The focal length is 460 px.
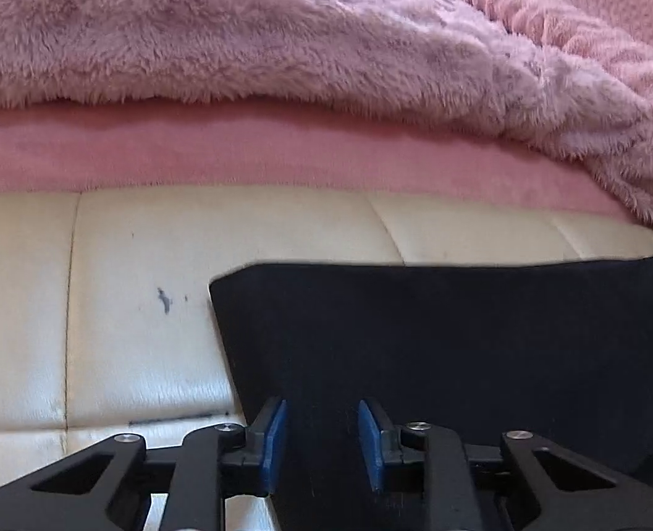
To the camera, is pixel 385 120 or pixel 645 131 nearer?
pixel 385 120

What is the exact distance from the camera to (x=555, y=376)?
0.724ft

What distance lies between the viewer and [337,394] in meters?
0.19

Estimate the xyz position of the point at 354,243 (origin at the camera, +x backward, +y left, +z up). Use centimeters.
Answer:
(-29.4, -1.8, 1.4)

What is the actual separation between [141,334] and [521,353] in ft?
0.65

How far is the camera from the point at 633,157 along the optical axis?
1.569ft

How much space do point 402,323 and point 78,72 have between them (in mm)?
284

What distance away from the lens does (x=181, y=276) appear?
0.784 ft

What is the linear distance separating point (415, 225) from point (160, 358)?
20.0 cm

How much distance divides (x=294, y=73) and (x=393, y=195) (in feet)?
0.41

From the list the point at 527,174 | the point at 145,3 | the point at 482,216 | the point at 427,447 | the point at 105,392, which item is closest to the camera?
the point at 427,447

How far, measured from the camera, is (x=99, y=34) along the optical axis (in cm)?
27.8

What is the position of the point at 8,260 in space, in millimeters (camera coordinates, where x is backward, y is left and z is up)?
(-213, 177, 6)

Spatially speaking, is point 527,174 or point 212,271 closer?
point 212,271

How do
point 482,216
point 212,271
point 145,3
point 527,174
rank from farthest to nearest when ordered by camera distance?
point 527,174
point 482,216
point 145,3
point 212,271

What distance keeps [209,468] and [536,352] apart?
8.05 inches

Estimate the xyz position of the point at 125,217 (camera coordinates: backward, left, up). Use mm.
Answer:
(-258, 120, 30)

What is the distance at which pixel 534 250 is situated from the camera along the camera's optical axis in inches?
13.85

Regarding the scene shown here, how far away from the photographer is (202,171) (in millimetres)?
308

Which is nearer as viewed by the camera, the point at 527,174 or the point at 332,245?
the point at 332,245

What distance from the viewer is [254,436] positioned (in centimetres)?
10.5

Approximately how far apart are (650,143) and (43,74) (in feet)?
2.12

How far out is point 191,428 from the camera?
0.18 meters
